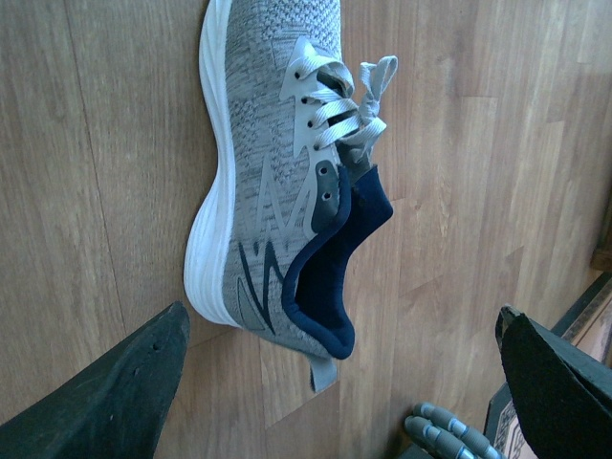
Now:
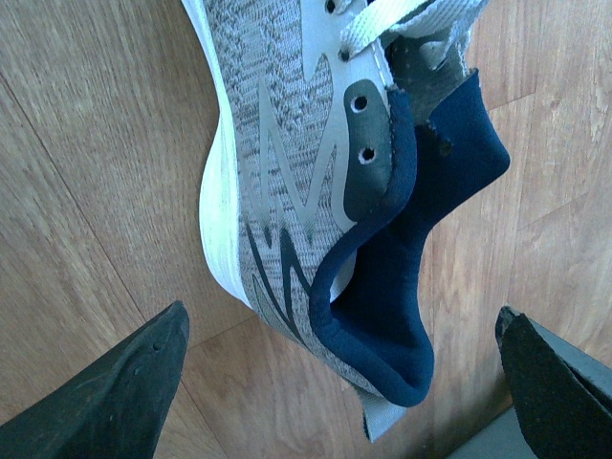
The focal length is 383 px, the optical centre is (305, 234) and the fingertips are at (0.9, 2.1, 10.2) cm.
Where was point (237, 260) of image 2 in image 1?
[223, 272]
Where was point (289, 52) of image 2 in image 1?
[285, 142]
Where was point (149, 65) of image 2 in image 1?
[177, 139]
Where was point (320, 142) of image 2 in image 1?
[300, 189]
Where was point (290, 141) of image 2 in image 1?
[280, 188]
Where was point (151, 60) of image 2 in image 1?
[179, 136]
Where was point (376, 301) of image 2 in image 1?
[318, 300]
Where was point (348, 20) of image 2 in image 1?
[319, 132]
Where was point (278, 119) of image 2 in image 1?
[274, 176]
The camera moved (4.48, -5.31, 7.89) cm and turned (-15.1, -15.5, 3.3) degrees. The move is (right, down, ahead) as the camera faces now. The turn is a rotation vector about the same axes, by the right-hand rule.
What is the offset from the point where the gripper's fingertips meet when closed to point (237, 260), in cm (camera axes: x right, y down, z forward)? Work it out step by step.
In image 1: (223, 272)
Lens distortion: small
With the camera's turn undone = (223, 272) rotated by (15.1, 15.5, -3.3) degrees = (328, 172)
Parallax in x = 328 - 237 = 91 px
Pixels from centre = 328 - 305 = 23 px
Depth = (focal length * move right - pixels from centre * move ahead) / parallax = (383 * 4.48 - 23 * 7.89) / 91 = (1715.84 - 181.47) / 91 = 1534.37 / 91 = 16.9 cm
Right of the camera = (x - centre x) * depth / focal length = (237 - 305) * 16.9 / 383 = -3.0 cm
Down from the camera = (y - centre y) * depth / focal length = (260 - 234) * 16.9 / 383 = 1.1 cm
Offset = (right, down, depth) - fingertips = (-3.0, 1.1, 16.9) - (0.9, 2.1, 10.2) = (-3.9, -1.0, 6.7) cm
Between the fingers? no
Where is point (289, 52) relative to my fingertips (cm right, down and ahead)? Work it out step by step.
In image 1: (285, 142)
Lens distortion: small
With the camera's turn undone = (285, 142) rotated by (15.1, 15.5, -3.3) degrees = (385, 19)
Parallax in x = 385 - 289 = 96 px
Pixels from centre = 385 - 305 = 80 px
Depth = (focal length * move right - pixels from centre * move ahead) / parallax = (383 * 4.48 - 80 * 7.89) / 96 = (1715.84 - 631.2) / 96 = 1084.64 / 96 = 11.3 cm
Right of the camera = (x - centre x) * depth / focal length = (289 - 305) * 11.3 / 383 = -0.5 cm
Down from the camera = (y - centre y) * depth / focal length = (52 - 234) * 11.3 / 383 = -5.4 cm
Offset = (right, down, depth) - fingertips = (-0.5, -5.4, 11.3) - (0.9, 2.1, 10.2) = (-1.4, -7.5, 1.1) cm
Between the fingers? no
